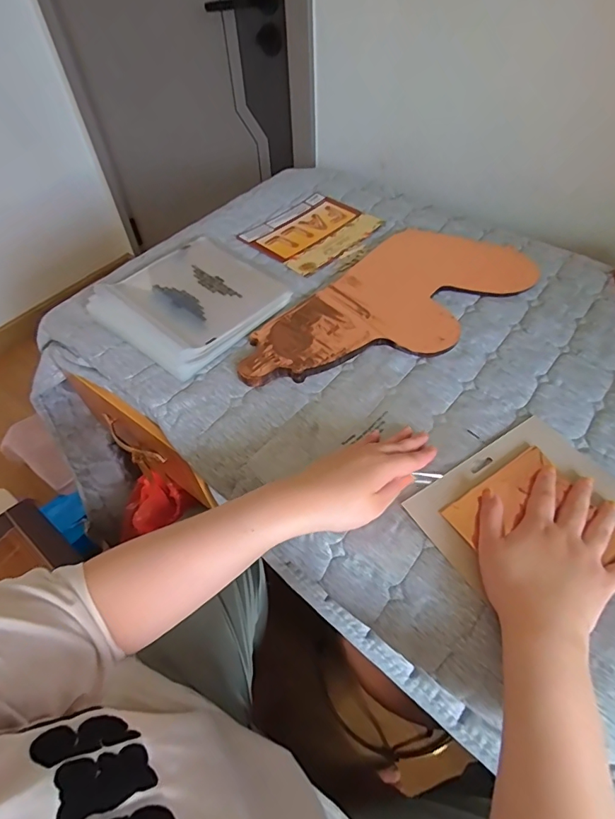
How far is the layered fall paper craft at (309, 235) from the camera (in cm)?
74.4
